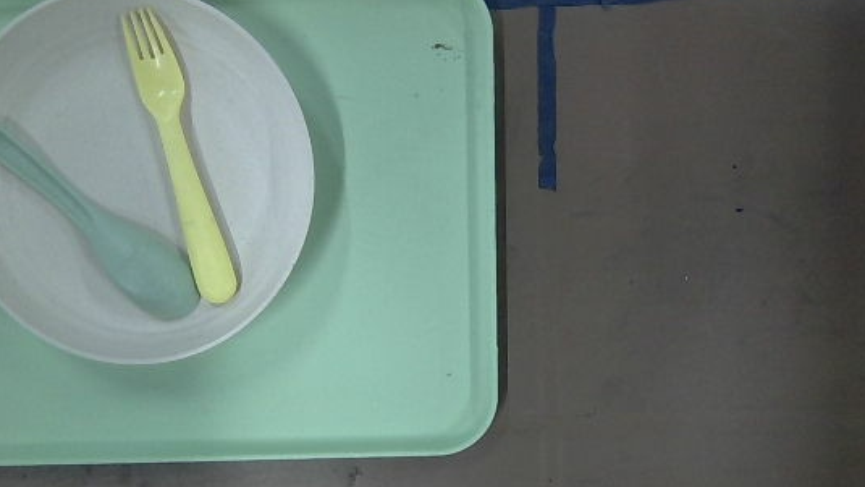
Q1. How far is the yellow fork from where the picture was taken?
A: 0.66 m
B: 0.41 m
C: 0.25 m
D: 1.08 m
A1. B

